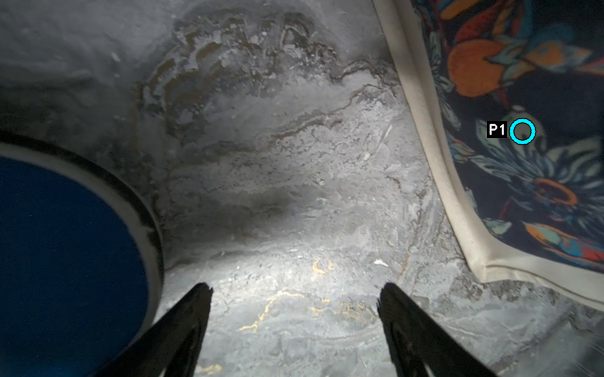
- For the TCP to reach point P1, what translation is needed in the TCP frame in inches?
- Right by 4.0 inches / up by 2.5 inches / forward by 1.2 inches
